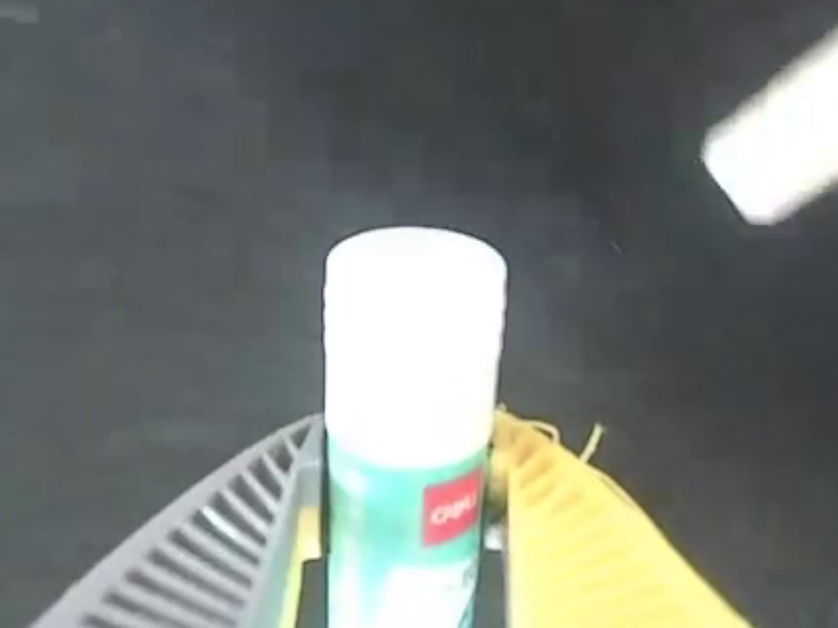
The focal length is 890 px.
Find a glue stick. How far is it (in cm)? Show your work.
Position in the image: (386, 548)
Opposite edges: (327, 473), (481, 481)
Apparent span = sqrt((481 - 327)^2 + (481 - 473)^2) = 154 px
Actual span: about 2.1 cm
Distance = focal length * actual span / apparent span = 890 * 2.1 / 154 = 12.1 cm
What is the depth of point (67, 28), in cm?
17.3
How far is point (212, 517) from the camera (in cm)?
10.7
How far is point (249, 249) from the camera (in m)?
0.180
